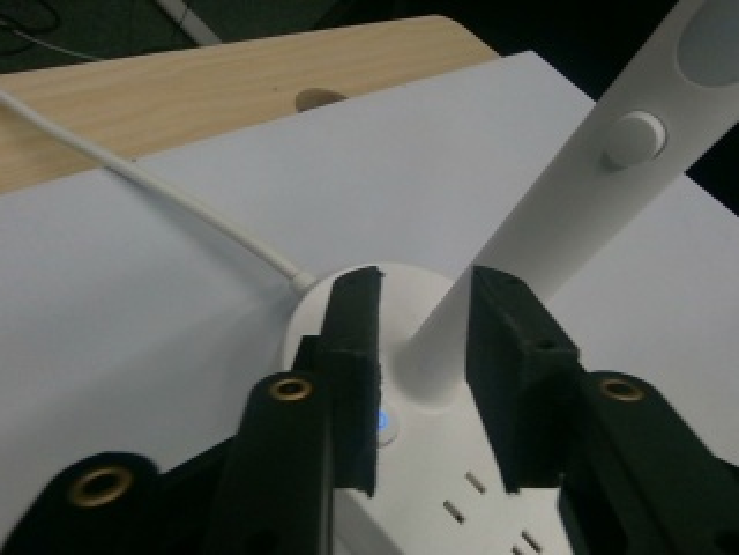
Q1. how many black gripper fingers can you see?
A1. there are two black gripper fingers.

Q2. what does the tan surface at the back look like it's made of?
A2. light wood or wood veneer

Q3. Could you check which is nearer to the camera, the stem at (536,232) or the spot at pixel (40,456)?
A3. The stem at (536,232).

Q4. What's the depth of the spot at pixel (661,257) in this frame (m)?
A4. 0.336 m.

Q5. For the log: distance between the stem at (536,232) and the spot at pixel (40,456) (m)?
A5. 0.156 m.

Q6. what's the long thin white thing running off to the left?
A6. it's a white cable coming out of the round base.

